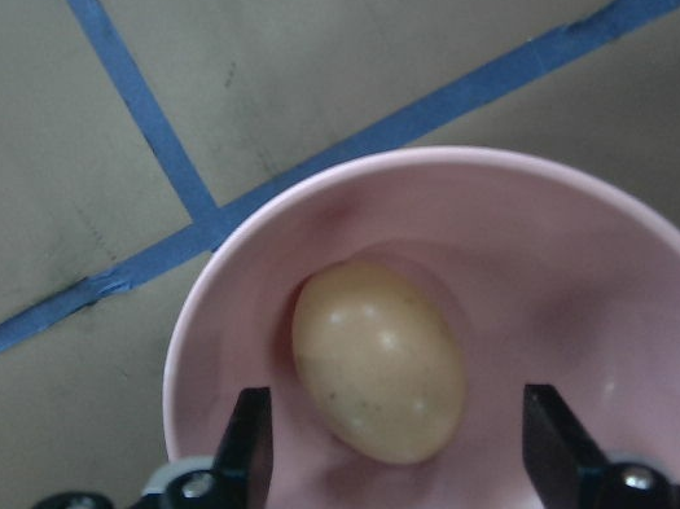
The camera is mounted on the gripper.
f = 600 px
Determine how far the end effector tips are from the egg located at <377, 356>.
It's 1.8 cm.
